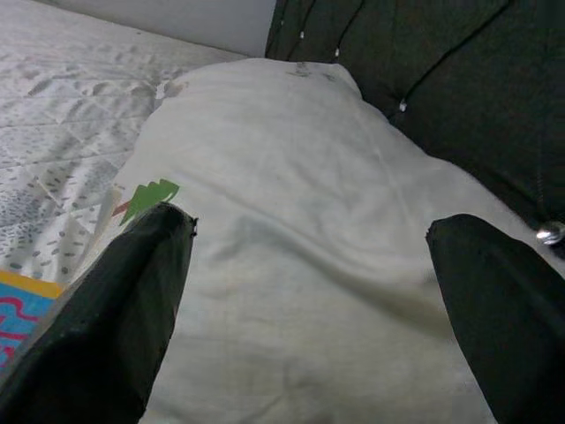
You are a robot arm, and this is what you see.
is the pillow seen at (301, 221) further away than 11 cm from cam Yes.
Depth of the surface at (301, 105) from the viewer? 33.2 cm.
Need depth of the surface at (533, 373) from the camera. 6.4 cm.
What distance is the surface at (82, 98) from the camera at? 65.1 cm.
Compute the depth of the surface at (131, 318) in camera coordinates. 6.2 cm.
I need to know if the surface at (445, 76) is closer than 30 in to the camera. Yes.
